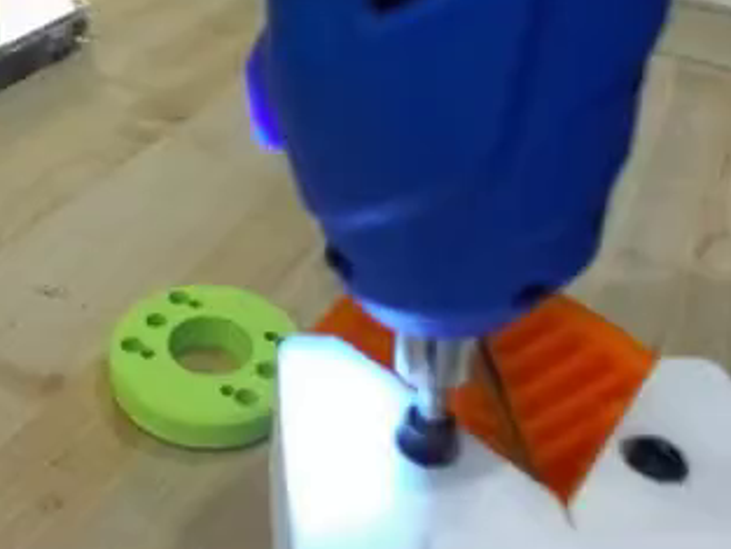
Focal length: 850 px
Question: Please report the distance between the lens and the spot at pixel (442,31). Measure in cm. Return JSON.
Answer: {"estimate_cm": 11.3}

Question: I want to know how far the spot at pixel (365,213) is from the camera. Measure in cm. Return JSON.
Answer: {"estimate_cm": 13.0}

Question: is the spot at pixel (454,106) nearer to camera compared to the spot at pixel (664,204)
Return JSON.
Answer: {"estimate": true}

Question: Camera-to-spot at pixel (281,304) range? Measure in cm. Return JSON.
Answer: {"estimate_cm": 43.9}

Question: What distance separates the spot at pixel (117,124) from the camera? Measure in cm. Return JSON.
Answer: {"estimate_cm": 55.4}

